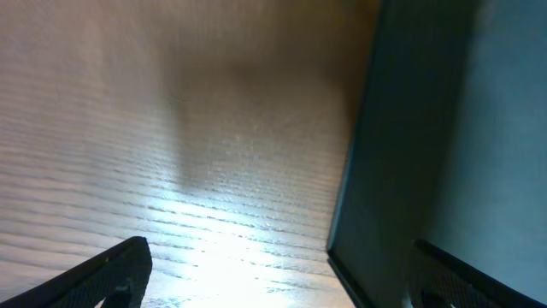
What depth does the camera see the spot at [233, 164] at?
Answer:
168 millimeters.
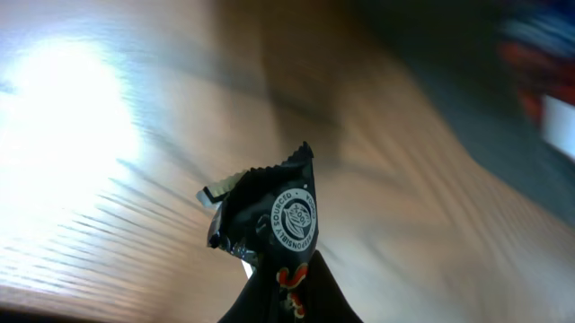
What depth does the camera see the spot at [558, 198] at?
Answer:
287 millimeters.
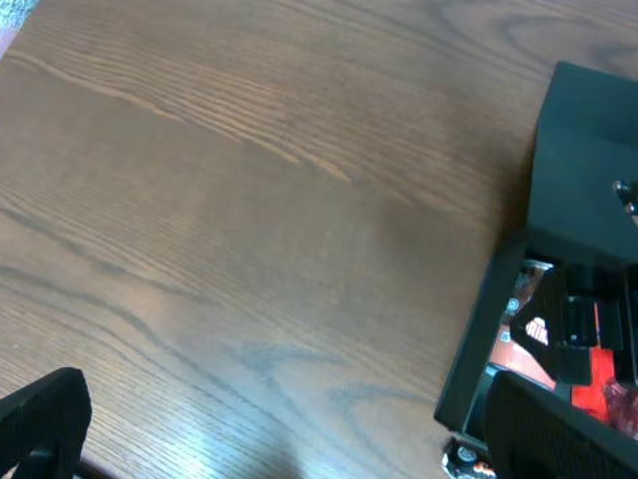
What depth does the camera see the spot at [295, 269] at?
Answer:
465 millimeters.
